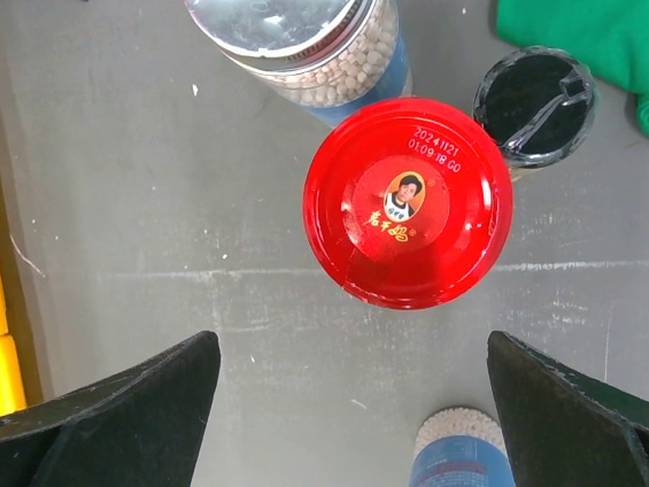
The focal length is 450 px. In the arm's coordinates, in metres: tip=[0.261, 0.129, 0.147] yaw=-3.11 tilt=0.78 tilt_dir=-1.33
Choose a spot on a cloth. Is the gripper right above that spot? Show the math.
Cloth: pixel (617, 46)
Spot straight below the gripper: (397, 287)
Offset right in the image ≈ 0.111 m
Offset up in the image ≈ 0.130 m
Image right, in the arm's axes = (cos(yaw), sin(yaw)) = (cos(-3.11), sin(-3.11)) = (-1.000, -0.032)
Image up, in the arm's axes = (-sin(yaw), cos(yaw)) = (0.032, -1.000)
Move = offset right · image right + offset up · image up = 0.111 · (-1.000, -0.032) + 0.130 · (0.032, -1.000) = (-0.107, -0.134) m
Target = tip + move = (0.261, 0.129) + (-0.107, -0.134) = (0.154, -0.005) m
Distance to move = √((-0.107)² + (-0.134)²) = 0.171 m
Lined up (within 0.02 m)? 0.171 ≥ 0.02, so no
